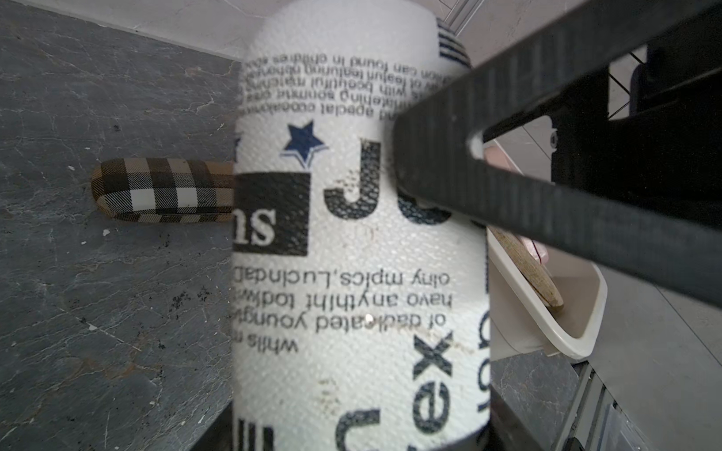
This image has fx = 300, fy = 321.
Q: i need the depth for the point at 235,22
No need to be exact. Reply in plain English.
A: Depth: 487 mm.
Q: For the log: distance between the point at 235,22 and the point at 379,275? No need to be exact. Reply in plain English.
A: I get 569 mm.
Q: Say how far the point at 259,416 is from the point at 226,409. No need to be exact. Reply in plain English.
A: I get 25 mm.
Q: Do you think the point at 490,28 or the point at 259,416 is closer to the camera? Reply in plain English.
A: The point at 259,416, I think.
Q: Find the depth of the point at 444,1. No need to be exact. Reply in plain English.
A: I'd estimate 641 mm.
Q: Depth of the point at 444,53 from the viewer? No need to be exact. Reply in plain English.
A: 70 mm.
